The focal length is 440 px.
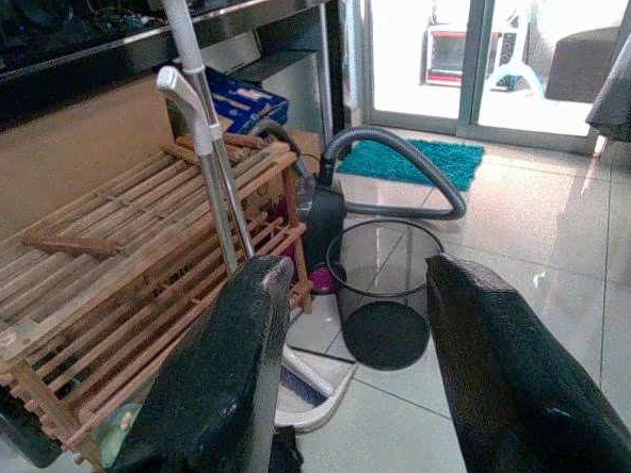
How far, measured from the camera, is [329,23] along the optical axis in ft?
5.007

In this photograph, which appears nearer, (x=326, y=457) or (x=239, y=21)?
(x=326, y=457)

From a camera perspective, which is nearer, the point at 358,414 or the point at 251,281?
the point at 251,281

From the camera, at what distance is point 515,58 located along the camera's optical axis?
1.568m

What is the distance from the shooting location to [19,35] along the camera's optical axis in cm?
80.9

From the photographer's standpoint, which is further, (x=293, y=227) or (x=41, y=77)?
(x=293, y=227)

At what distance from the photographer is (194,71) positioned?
49.1cm

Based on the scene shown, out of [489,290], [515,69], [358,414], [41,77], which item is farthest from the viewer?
[515,69]

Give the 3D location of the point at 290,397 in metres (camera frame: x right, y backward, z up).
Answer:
(-0.052, -0.901, -0.332)

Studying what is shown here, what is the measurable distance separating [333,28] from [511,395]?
1657mm

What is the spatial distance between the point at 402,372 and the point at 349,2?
4.375 ft

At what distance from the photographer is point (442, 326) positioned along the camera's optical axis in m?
0.094

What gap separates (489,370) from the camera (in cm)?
6.8

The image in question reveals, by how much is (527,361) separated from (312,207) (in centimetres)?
97.8

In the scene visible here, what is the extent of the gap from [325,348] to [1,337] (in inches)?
24.98

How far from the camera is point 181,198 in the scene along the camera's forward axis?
785 millimetres

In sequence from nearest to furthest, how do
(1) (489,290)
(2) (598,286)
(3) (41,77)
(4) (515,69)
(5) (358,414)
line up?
(1) (489,290)
(3) (41,77)
(5) (358,414)
(2) (598,286)
(4) (515,69)

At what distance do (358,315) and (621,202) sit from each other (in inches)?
37.55

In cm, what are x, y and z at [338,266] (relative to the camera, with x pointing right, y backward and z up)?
(5.8, -110.7, -7.8)

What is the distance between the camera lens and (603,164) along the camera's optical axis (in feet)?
4.891

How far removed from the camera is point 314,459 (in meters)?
0.832

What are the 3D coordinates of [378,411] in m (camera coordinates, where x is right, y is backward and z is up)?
(0.129, -0.890, -0.358)

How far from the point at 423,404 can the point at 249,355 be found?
3.027 feet
